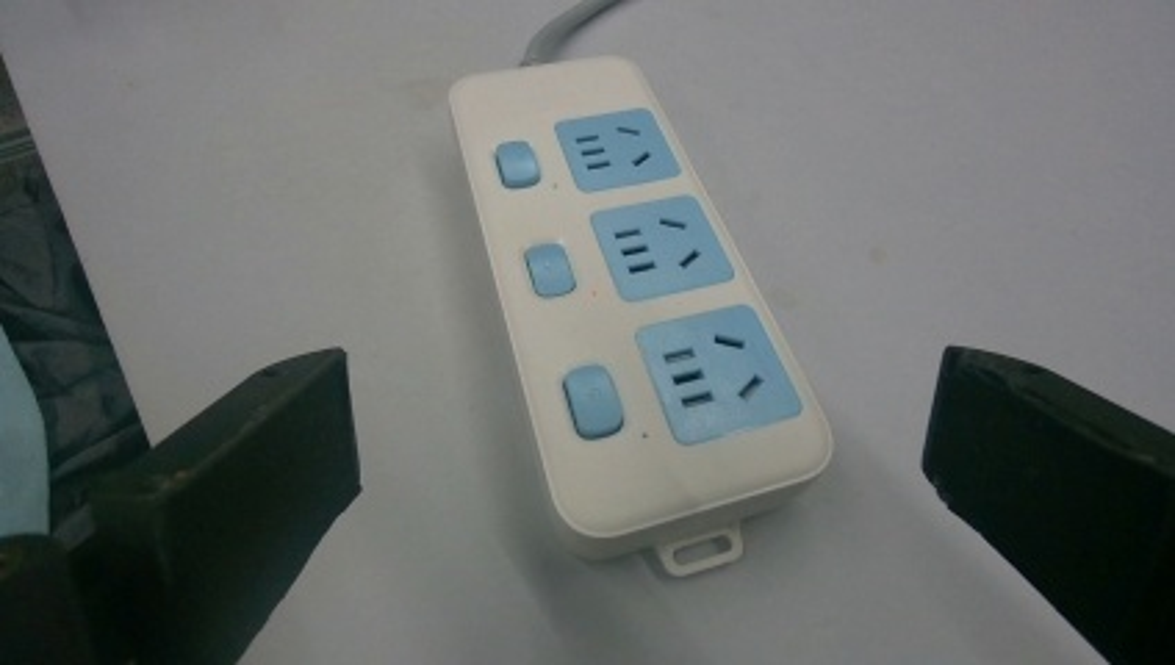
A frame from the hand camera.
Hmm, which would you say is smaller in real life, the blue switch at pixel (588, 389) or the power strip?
the blue switch
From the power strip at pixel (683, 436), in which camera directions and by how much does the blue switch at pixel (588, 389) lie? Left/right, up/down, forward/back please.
left by 2.2 cm / up by 1.1 cm / forward by 0.5 cm
